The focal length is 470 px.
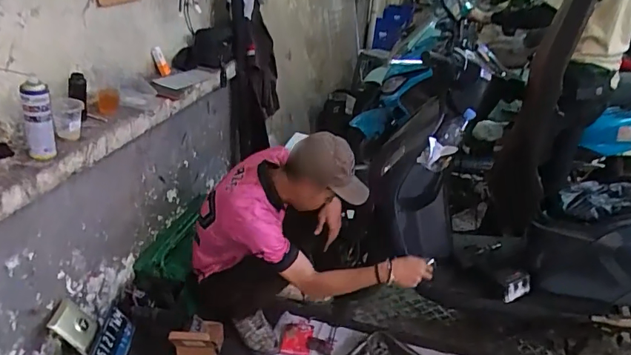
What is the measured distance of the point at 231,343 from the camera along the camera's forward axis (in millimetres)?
1716

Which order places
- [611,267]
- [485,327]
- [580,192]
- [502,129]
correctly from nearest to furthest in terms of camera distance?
[611,267], [580,192], [485,327], [502,129]

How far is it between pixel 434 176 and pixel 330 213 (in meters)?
0.368

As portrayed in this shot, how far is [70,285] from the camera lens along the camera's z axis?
147.9 centimetres

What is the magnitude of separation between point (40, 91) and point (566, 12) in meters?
1.387

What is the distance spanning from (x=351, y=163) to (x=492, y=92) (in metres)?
0.499

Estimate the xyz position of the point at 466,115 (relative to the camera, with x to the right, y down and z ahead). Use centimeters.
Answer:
(46.2, -19.0, 143.3)

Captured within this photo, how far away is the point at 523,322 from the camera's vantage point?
1.601 meters

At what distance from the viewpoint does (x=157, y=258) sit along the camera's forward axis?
1.777 metres

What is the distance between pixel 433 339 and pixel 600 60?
4.243 feet

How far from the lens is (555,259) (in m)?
1.495

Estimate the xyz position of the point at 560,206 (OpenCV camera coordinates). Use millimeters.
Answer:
(764, 90, 1458)

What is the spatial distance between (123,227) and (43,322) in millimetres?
426

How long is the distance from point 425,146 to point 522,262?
53.1 cm

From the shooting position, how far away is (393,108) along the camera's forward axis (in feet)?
8.285

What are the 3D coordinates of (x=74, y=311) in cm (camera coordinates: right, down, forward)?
(-74.1, 41.3, 145.5)

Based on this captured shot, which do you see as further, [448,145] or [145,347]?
[145,347]

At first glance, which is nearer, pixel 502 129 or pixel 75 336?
pixel 75 336

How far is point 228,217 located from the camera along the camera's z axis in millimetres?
1440

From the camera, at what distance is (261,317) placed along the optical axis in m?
1.798

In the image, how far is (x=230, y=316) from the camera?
1854 millimetres

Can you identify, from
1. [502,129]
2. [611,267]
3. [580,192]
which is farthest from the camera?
[502,129]

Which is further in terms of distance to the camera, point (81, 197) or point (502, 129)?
point (502, 129)
